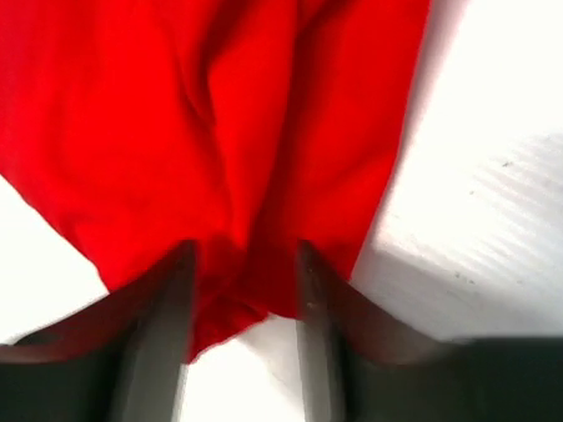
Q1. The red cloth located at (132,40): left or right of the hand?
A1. left

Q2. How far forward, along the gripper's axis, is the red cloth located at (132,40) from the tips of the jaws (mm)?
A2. 85

